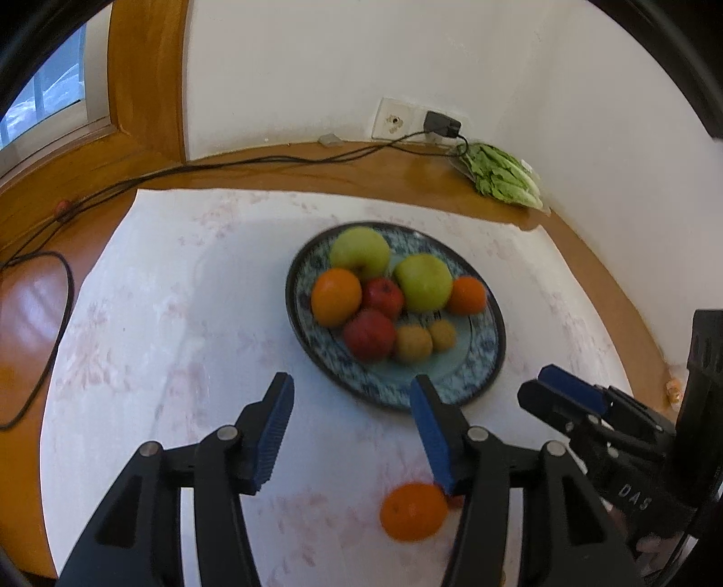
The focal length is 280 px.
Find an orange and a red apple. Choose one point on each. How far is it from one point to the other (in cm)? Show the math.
Orange: pixel (337, 288), depth ≈ 17.2 cm
Red apple: pixel (370, 335), depth ≈ 15.7 cm
Offset in the image plane ≈ 3.4 cm
Depth offset = 17.2 - 15.7 = 1.5 cm
Distance = √(offset in the image plane² + depth offset²) = √(3.4² + 1.5²) = 3.7 cm
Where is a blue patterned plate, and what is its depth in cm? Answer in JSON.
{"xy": [463, 371], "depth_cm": 18.7}
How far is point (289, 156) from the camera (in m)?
0.340
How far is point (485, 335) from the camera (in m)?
0.209
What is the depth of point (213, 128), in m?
0.295
